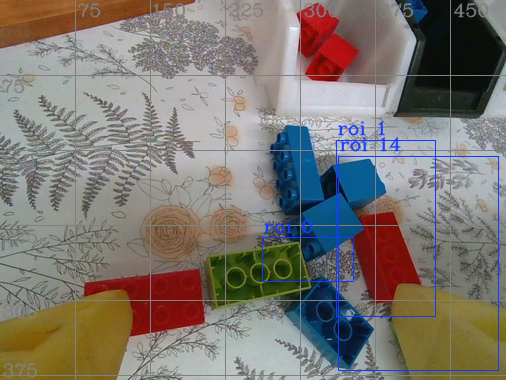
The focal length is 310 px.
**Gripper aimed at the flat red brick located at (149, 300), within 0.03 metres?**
No.

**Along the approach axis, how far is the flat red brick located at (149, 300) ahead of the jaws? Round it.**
0.06 metres.

